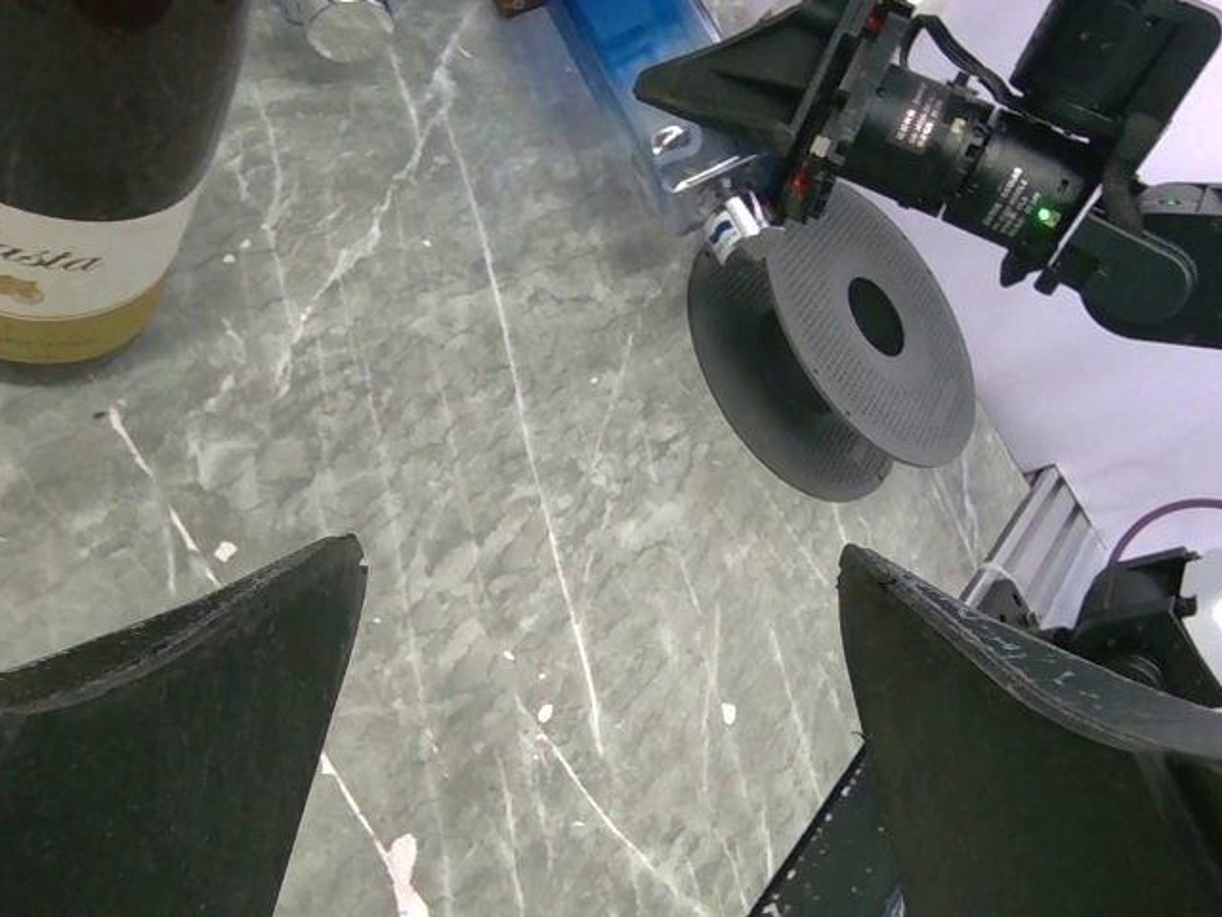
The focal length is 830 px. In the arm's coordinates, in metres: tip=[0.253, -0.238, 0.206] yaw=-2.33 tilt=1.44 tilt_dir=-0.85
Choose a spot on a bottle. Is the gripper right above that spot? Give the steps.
Bottle: at (41, 106)
Spot straight below the gripper: (280, 734)
Gap right in the picture ≈ -0.112 m
Gap up in the picture ≈ 0.091 m
Picture right, in the arm's axes = (cos(yaw), sin(yaw)) = (cos(-2.33), sin(-2.33)) = (-0.688, -0.725)
Picture up, in the arm's axes = (-sin(yaw), cos(yaw)) = (0.725, -0.688)
Move = gap right × picture right + gap up × picture up = -0.112 × (-0.688, -0.725) + 0.091 × (0.725, -0.688) = (0.143, 0.019) m
Goal = tip + move = (0.253, -0.238) + (0.143, 0.019) = (0.396, -0.219) m
Length of the move = √(0.143² + 0.019²) = 0.144 m
Lined up (within 0.02 m)? 0.144 ≥ 0.02, so no
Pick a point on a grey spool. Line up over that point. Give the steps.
Grey spool: at (833, 358)
Spot straight below the gripper: (280, 734)
Gap right in the picture ≈ 0.229 m
Gap up in the picture ≈ 0.222 m
Picture right, in the arm's axes = (cos(yaw), sin(yaw)) = (cos(-2.33), sin(-2.33)) = (-0.688, -0.725)
Picture up, in the arm's axes = (-sin(yaw), cos(yaw)) = (0.725, -0.688)
Move = gap right × picture right + gap up × picture up = 0.229 × (-0.688, -0.725) + 0.222 × (0.725, -0.688) = (0.003, -0.319) m
Goal = tip + move = (0.253, -0.238) + (0.003, -0.319) = (0.256, -0.557) m
Length of the move = √(0.003² + (-0.319)²) = 0.319 m
Already lined up (within 0.02 m)? 0.319 ≥ 0.02, so no
